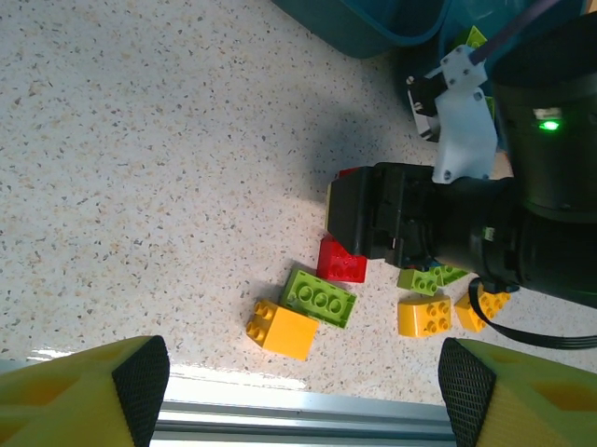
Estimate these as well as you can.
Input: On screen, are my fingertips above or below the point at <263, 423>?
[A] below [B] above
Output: B
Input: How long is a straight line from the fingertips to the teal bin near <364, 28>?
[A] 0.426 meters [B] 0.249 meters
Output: B
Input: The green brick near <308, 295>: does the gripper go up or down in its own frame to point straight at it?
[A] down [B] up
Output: A
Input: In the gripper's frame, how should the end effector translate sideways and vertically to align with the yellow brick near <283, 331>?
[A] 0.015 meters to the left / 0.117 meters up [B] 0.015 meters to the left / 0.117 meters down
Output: B
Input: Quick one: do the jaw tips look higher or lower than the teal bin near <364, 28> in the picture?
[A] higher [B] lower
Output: B
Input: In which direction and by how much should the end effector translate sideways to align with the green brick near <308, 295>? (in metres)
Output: 0.004 meters to the right
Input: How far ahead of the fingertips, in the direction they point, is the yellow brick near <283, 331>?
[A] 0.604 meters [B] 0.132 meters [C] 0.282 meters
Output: B
